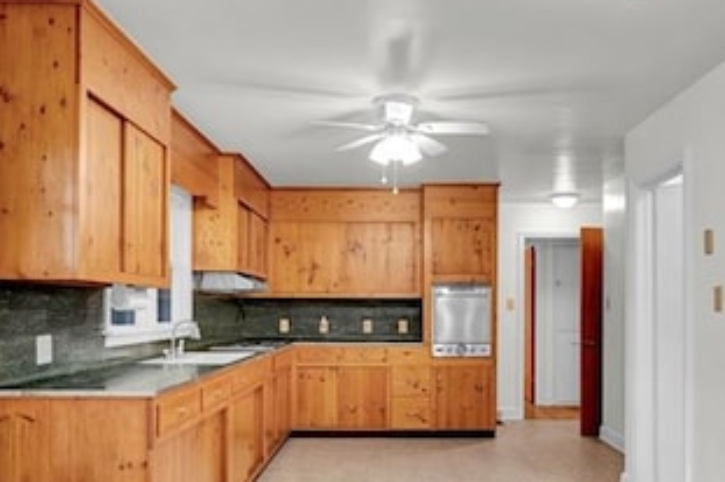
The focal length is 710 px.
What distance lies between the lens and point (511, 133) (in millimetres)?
4745

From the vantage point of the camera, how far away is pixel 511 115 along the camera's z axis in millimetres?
4307

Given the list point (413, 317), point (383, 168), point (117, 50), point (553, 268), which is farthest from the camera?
point (553, 268)

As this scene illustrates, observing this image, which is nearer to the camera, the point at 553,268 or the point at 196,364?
the point at 196,364

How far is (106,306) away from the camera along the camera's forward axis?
3811 mm

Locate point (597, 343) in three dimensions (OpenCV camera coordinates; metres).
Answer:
(2.39, 1.05, 6.97)

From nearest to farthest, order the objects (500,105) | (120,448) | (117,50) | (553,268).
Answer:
(120,448) → (117,50) → (500,105) → (553,268)

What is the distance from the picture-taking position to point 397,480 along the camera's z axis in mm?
4845

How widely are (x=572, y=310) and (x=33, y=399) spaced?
728 centimetres

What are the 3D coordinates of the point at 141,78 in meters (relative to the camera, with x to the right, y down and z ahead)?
(-1.02, -0.74, 3.45)

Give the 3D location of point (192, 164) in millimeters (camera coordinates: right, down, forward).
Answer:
(-1108, -486, 4827)

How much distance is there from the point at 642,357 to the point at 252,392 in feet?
8.53

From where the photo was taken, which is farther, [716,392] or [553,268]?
[553,268]

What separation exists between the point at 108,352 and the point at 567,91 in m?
2.82

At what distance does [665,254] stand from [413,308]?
3.27 metres

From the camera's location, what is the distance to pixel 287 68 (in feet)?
11.7

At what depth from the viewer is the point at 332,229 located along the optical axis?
703 cm

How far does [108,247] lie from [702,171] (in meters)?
2.85

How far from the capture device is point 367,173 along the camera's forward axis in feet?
20.7

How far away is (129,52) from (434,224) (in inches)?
152

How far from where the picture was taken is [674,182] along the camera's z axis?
4.45 meters

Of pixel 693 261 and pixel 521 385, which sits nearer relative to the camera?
pixel 693 261

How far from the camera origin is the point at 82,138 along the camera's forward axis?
2846 mm
